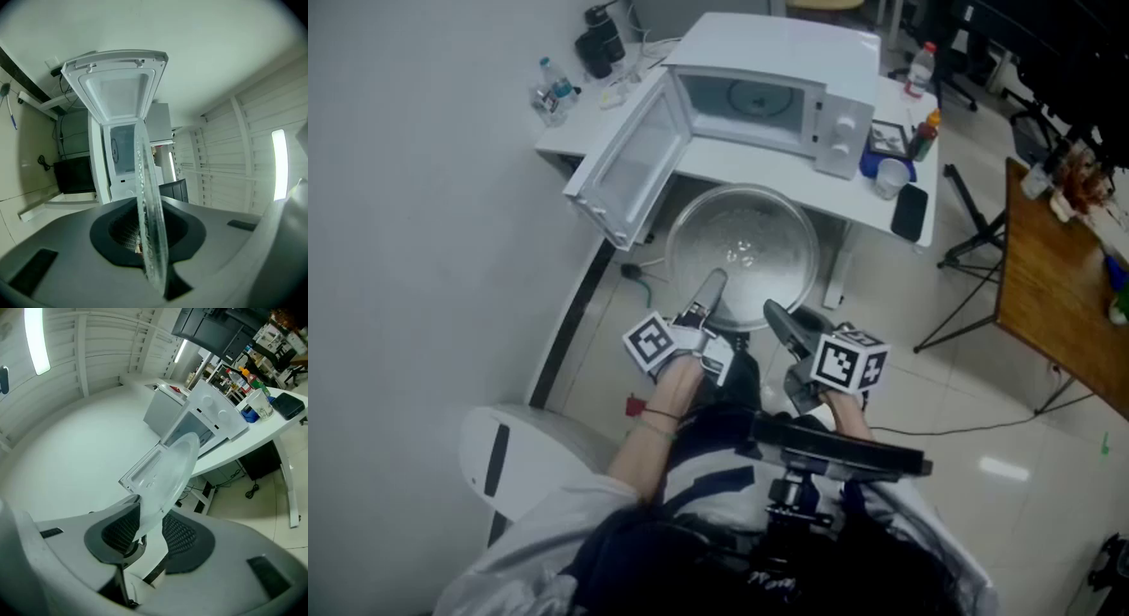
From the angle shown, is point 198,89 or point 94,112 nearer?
point 94,112

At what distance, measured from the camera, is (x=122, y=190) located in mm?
437

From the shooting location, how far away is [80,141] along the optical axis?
84.1 centimetres

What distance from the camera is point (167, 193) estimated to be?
1.314 metres

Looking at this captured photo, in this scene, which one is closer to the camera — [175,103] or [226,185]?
[175,103]

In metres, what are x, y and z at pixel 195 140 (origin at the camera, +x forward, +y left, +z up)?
(2.803, -1.346, 0.450)

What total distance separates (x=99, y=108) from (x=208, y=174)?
9.340 ft

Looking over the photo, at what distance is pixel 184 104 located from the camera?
1.443 meters

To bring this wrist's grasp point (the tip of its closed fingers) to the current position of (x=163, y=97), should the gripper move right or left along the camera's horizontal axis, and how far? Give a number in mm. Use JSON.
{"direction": "right", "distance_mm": 142}

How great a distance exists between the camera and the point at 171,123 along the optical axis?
1.895 metres

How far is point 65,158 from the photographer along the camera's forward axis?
2.574ft

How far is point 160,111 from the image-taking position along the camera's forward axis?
3.737 ft

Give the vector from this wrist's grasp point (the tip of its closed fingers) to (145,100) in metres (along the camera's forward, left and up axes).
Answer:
(0.203, 0.027, 0.255)

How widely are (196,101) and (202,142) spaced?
1.452m

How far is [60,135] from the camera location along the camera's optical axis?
74.6 cm

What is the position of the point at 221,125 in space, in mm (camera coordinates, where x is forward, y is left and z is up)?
(1865, -1589, 650)

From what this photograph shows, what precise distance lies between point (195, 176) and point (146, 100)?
310.8 centimetres

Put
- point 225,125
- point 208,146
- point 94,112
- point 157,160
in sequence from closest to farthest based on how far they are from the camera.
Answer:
point 94,112
point 225,125
point 208,146
point 157,160

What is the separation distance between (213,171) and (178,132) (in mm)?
1506

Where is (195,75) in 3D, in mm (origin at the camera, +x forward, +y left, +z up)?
(782, -473, 860)

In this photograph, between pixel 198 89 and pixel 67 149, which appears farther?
pixel 198 89

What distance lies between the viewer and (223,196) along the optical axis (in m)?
1.960

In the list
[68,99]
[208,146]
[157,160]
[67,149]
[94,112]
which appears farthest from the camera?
[157,160]

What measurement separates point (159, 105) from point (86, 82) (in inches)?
43.63

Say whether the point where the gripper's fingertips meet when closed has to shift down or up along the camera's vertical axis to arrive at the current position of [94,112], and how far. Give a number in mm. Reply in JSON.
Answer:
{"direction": "up", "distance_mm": 216}

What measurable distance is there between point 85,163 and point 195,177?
3097mm

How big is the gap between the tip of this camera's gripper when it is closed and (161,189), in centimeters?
129.0
